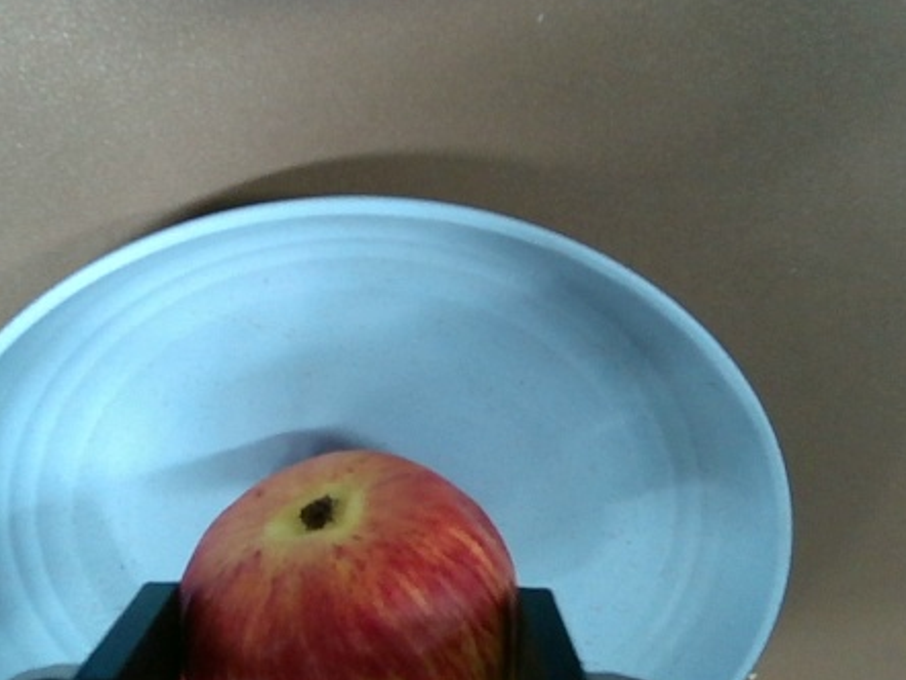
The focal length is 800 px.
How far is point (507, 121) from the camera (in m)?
0.156
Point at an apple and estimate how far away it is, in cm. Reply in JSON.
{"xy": [349, 644], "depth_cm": 12.7}
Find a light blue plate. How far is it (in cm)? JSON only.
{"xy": [353, 345], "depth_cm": 17.1}
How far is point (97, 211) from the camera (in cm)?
16.1
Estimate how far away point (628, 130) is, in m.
0.157
